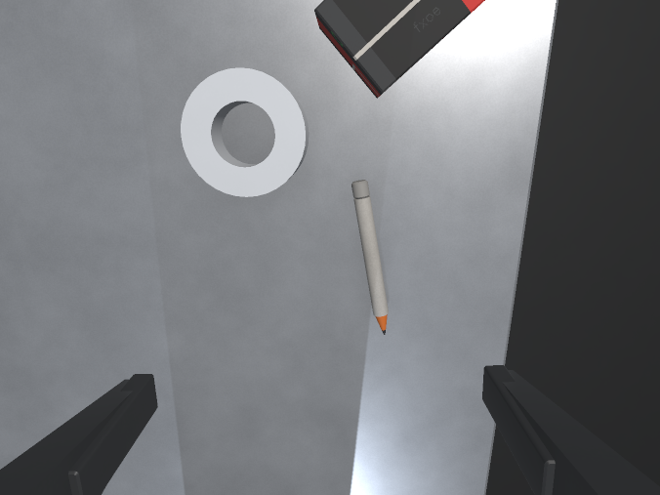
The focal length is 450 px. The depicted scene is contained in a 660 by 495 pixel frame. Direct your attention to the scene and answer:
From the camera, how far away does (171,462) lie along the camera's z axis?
11.71 inches

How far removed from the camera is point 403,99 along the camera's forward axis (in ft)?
0.762

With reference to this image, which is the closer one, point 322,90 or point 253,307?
point 322,90

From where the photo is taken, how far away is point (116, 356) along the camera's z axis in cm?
27.8

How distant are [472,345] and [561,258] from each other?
43.42 inches

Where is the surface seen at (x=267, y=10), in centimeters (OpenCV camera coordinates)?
(-3.1, -11.9, 22.4)

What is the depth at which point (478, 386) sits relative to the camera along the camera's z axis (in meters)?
0.274

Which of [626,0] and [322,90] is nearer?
[322,90]

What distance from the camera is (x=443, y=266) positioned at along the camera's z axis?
25.5 cm

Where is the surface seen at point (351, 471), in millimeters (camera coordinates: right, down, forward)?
(15, 147, 294)

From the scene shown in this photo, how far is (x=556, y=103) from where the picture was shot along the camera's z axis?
1.117 metres

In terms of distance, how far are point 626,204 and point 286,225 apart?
4.050ft

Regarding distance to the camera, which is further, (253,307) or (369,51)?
(253,307)

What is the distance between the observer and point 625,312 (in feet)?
4.118

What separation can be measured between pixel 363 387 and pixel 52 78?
246 millimetres

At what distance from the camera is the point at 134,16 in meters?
0.227

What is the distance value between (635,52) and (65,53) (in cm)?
128.0
